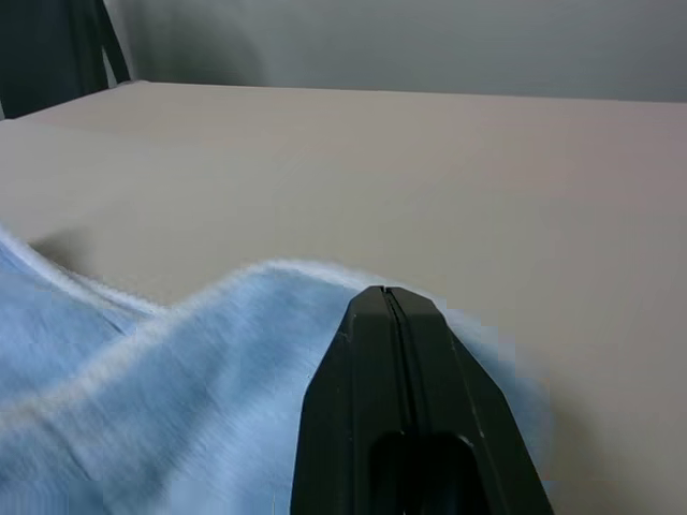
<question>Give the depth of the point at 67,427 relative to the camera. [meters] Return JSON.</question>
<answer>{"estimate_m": 0.10}</answer>
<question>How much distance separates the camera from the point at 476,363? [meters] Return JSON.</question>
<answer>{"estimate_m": 0.07}</answer>
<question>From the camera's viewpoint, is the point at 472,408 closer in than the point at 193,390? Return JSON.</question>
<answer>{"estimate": true}</answer>
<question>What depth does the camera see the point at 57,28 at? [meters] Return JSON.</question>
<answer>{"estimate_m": 0.77}</answer>
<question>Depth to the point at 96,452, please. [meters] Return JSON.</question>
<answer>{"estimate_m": 0.10}</answer>
